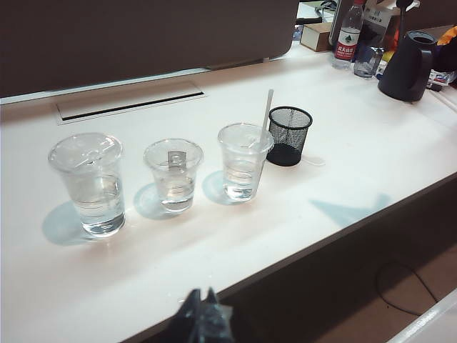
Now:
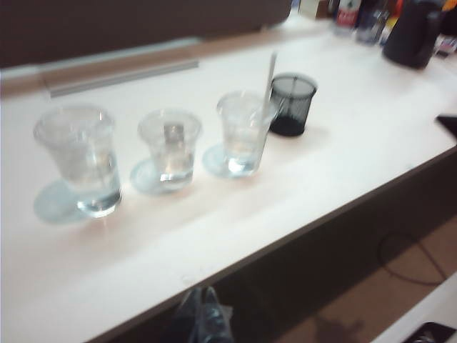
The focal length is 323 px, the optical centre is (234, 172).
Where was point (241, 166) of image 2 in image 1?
[239, 193]
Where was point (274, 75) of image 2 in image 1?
[272, 107]
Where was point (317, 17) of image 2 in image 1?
[317, 50]
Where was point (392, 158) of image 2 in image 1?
[385, 188]
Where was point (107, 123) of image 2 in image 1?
[116, 150]
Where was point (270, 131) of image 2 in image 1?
[267, 160]
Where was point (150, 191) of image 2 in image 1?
[152, 215]
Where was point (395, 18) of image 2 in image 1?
[390, 53]
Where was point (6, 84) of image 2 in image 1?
[20, 108]
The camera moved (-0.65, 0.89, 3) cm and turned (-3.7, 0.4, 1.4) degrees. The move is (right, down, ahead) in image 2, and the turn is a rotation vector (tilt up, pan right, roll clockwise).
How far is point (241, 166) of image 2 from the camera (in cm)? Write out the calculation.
Same point in image 1: (239, 193)
Lens distortion: small
Without the rotation = (239, 193) rotated by (3.7, -0.4, -1.4) degrees = (237, 172)
Shift in y = 172 - 166 = 6 px, too small to triangulate
Depth by eye ~ 56.2 cm
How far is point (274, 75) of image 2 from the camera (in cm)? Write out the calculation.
Same point in image 1: (272, 107)
Lens distortion: small
Without the rotation = (272, 107) rotated by (3.7, -0.4, -1.4) degrees = (268, 84)
Shift in y = 84 - 75 = 9 px, too small to triangulate
Depth by eye ~ 87.4 cm
